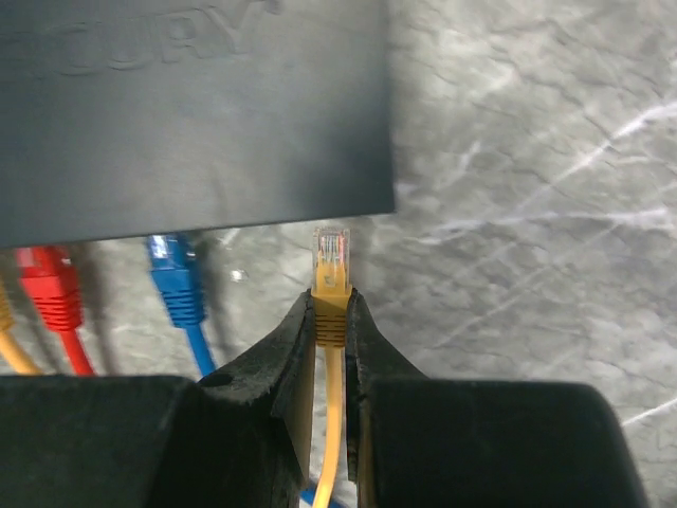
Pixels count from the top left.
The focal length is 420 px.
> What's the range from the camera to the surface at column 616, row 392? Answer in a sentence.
Measured from the camera, the surface at column 616, row 392 is 161mm away.
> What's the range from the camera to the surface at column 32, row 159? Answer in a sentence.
Measured from the camera, the surface at column 32, row 159 is 114mm away.
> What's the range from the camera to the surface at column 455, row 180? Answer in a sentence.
Measured from the camera, the surface at column 455, row 180 is 136mm away.
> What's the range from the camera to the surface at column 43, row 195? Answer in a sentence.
Measured from the camera, the surface at column 43, row 195 is 116mm away.
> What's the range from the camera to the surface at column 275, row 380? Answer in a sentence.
Measured from the camera, the surface at column 275, row 380 is 74mm away.
